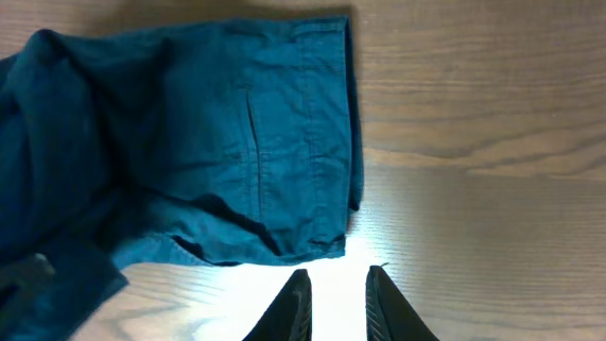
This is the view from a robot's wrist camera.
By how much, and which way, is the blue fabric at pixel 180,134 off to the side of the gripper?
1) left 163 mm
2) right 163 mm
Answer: 1
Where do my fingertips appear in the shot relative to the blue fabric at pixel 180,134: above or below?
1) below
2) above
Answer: 1
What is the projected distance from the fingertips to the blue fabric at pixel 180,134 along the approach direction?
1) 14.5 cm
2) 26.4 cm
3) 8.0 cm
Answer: 2
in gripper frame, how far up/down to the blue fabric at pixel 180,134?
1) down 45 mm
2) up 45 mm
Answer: 1
